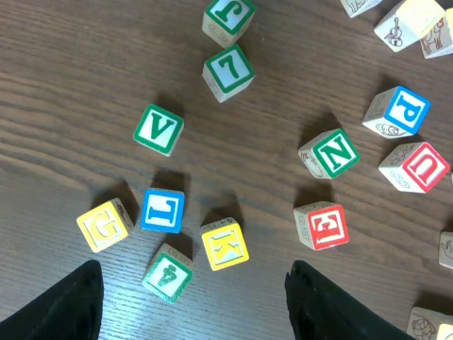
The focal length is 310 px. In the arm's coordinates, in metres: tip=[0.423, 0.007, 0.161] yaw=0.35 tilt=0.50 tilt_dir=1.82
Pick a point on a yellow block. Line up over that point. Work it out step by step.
Yellow block: at (223, 239)
Spot straight below the gripper: (181, 222)
Gap right in the picture ≈ 0.032 m
Gap up in the picture ≈ -0.013 m
Picture right, in the arm's axes = (cos(yaw), sin(yaw)) = (cos(0.35), sin(0.35)) = (0.939, 0.343)
Picture up, in the arm's axes = (-sin(yaw), cos(yaw)) = (-0.343, 0.939)
Move = gap right × picture right + gap up × picture up = 0.032 × (0.939, 0.343) + (-0.013) × (-0.343, 0.939) = (0.035, -0.001) m
Target = tip + move = (0.423, 0.007) + (0.035, -0.001) = (0.458, 0.006) m
Distance to move = √(0.035² + (-0.001)²) = 0.035 m
Lined up already (within 0.02 m)? 0.035 ≥ 0.02, so no
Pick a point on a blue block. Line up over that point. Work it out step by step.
Blue block: at (162, 213)
Spot straight below the gripper: (181, 222)
Gap right in the picture ≈ -0.014 m
Gap up in the picture ≈ 0.006 m
Picture right, in the arm's axes = (cos(yaw), sin(yaw)) = (cos(0.35), sin(0.35)) = (0.939, 0.343)
Picture up, in the arm's axes = (-sin(yaw), cos(yaw)) = (-0.343, 0.939)
Move = gap right × picture right + gap up × picture up = -0.014 × (0.939, 0.343) + 0.006 × (-0.343, 0.939) = (-0.015, 0.001) m
Target = tip + move = (0.423, 0.007) + (-0.015, 0.001) = (0.408, 0.008) m
Distance to move = √((-0.015)² + 0.001²) = 0.015 m
Lined up already (within 0.02 m)? 0.015 < 0.02, so yes
